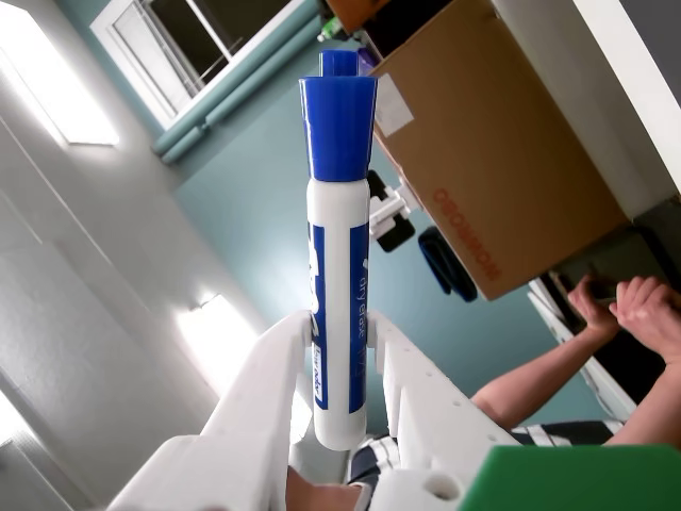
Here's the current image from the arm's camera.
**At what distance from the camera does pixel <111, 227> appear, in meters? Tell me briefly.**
2.55 m or so.

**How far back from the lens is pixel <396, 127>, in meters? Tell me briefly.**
Around 0.56 m.

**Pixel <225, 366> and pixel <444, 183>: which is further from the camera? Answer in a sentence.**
Pixel <225, 366> is farther.

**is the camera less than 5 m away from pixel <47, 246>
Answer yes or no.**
yes

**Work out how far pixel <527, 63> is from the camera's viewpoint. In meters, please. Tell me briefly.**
About 0.51 m from the camera.

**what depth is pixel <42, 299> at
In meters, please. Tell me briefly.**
Maybe 1.98 m.

